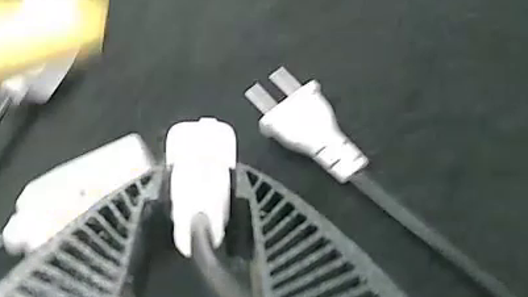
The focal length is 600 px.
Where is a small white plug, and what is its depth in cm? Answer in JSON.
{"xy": [302, 122], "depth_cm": 22.3}
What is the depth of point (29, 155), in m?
0.246
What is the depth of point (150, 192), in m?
0.113
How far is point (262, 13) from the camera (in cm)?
25.8
